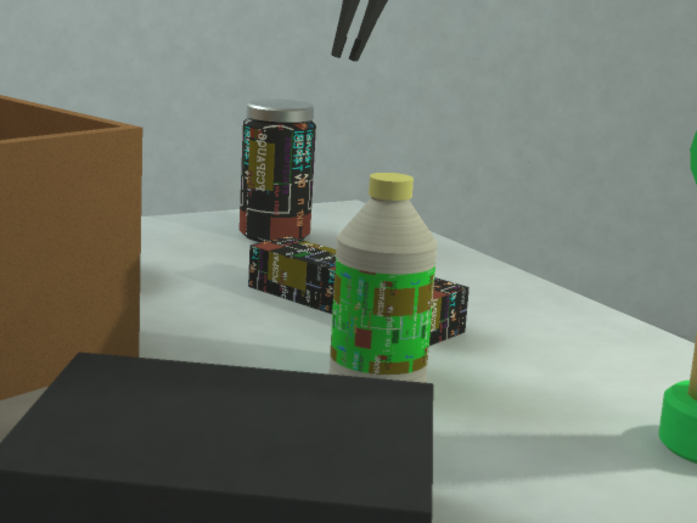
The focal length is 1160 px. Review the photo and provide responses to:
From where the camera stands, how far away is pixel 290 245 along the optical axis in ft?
3.33

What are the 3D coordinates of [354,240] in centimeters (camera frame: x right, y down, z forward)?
(0.4, -1.4, 78.6)

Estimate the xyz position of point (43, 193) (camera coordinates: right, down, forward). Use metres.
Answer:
(-0.197, -0.043, 0.740)

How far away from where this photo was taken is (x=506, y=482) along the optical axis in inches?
27.09

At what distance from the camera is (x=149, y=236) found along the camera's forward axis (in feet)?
3.81

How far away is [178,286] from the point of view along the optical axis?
3.314ft

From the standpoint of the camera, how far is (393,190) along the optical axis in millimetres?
784

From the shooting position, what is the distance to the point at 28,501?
0.52 metres

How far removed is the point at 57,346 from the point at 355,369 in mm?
203

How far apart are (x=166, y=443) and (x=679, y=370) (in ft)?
1.55

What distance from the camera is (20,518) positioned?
1.714ft

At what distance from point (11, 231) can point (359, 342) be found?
243 millimetres

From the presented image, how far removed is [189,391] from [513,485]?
0.664 feet

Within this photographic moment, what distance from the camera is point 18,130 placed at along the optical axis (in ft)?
2.86

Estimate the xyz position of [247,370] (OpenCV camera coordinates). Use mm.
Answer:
(-57, 61, 652)

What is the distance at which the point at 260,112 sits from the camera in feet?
3.71

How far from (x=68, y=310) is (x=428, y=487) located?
0.34 metres
